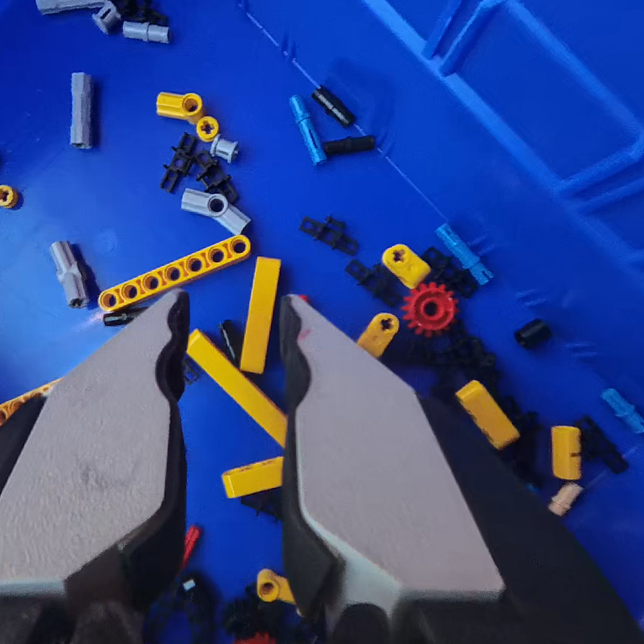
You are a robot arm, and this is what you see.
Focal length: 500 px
Tell me if the blue bin seen at 545,18 is nearer to the camera than 50 millimeters. Reply YES or NO. NO
How far does the surface at 639,89 lie from the point of view of this shot? 103 millimeters
Which is farther from the spot the photo was taken from, the surface at 464,445 or the red gear seen at 427,309? the red gear seen at 427,309
I need to know if the surface at 575,266 is closer than 70 millimeters to the camera. Reply YES or NO. NO
How far is it from the longer yellow beam seen at 238,384 over to the surface at 464,445? 94 millimeters
Estimate the distance between the camera and the longer yellow beam seen at 238,384. 166 millimeters
In this picture, how far from the camera is the surface at 375,641? 58 millimeters
Am I right that the surface at 283,84 is closer to the camera than the surface at 471,570, or not? Reply YES or NO. NO
